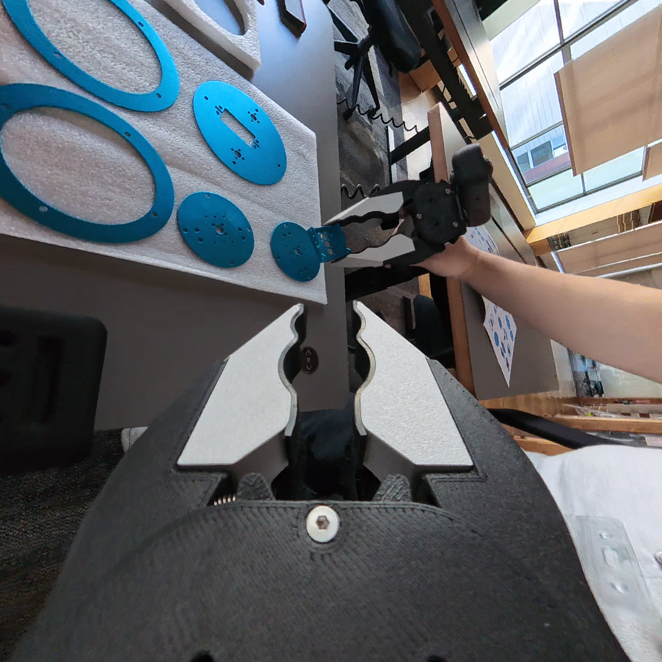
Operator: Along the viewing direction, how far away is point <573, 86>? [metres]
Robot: 3.382 metres.
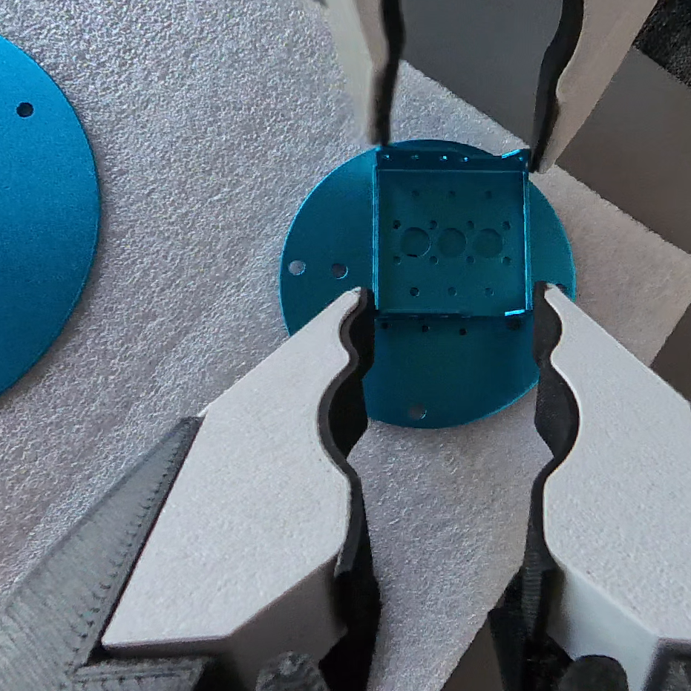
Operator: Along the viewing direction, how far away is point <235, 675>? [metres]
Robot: 0.068 metres.
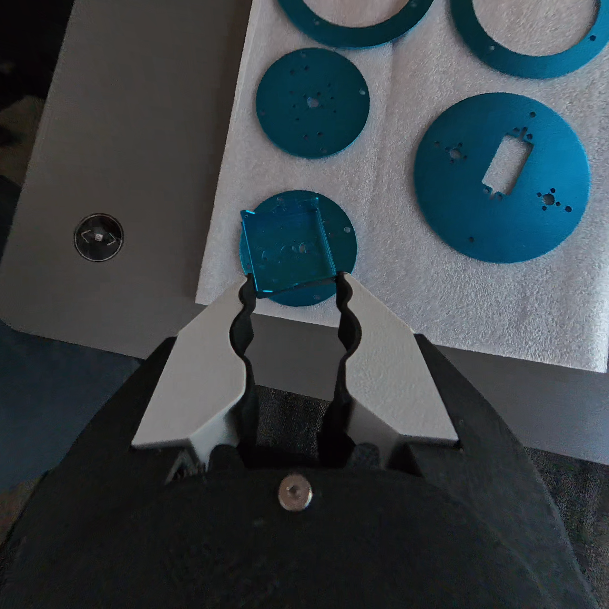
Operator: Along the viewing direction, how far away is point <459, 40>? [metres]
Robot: 0.197 metres.
